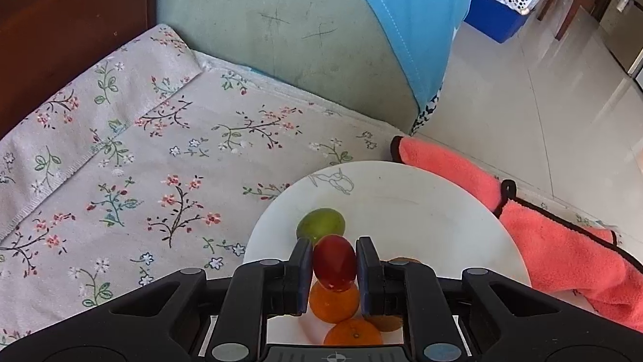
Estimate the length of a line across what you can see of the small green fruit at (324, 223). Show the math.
Actual span ≈ 3.3 cm
Opposite edges: (296, 234), (343, 216)
Span in pixels = sqrt((343 - 296)^2 + (234 - 216)^2) = 50 px
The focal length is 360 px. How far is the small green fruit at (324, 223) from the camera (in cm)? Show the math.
Depth = focal length * actual span / span in pixels = 360 * 3.3 / 50 = 23.8 cm
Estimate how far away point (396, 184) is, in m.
0.289
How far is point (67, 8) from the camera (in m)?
0.218
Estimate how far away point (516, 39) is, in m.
1.709
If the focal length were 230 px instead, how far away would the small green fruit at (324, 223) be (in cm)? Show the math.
Depth = focal length * actual span / span in pixels = 230 * 3.3 / 50 = 15.2 cm
